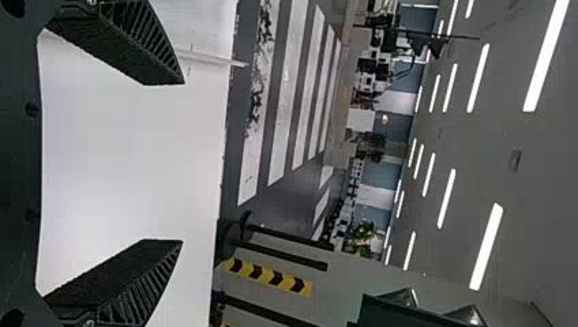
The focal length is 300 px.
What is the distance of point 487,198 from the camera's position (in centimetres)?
405.8

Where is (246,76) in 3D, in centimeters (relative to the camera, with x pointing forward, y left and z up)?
(233.6, 34.0, 67.4)

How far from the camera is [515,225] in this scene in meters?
3.184

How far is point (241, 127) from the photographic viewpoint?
2.444 metres

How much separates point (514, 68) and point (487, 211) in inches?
79.49

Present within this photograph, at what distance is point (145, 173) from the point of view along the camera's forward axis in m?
0.447

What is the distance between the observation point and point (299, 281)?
8.083 feet

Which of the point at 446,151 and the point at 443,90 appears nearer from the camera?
the point at 446,151

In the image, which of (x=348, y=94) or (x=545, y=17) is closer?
(x=545, y=17)

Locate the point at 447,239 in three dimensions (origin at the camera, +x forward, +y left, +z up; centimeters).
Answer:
(542.7, -293.0, -142.6)

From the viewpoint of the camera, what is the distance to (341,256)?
9.852ft

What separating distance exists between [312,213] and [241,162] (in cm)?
450.5

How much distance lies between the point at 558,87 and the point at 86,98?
13.017 ft

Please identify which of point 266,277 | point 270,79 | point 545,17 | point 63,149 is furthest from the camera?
point 545,17

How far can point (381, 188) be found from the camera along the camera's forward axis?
1372.5 centimetres

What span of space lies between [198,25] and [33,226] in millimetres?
457

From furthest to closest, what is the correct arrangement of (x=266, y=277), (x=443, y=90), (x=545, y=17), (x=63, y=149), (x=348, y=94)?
(x=443, y=90)
(x=348, y=94)
(x=545, y=17)
(x=266, y=277)
(x=63, y=149)

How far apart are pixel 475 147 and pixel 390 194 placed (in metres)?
8.979

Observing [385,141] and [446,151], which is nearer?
[446,151]

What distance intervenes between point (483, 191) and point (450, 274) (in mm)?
1582

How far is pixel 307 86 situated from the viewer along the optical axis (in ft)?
13.623

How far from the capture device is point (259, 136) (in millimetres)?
2847

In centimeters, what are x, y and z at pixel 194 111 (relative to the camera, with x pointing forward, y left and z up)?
(53.4, 17.1, 9.2)
